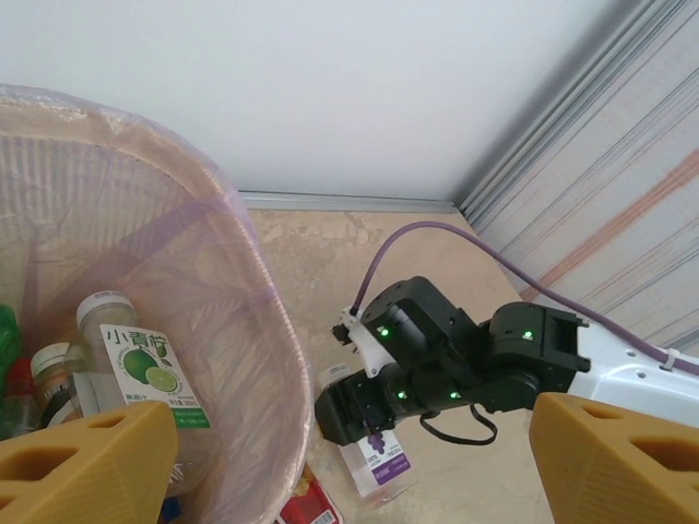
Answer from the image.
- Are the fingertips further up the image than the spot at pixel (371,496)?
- Yes.
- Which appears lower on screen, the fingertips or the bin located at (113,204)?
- The fingertips.
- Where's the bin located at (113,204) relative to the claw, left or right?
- Left.
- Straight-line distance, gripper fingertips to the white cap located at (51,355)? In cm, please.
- 29.7 cm.
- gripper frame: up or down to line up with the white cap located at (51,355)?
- Down.
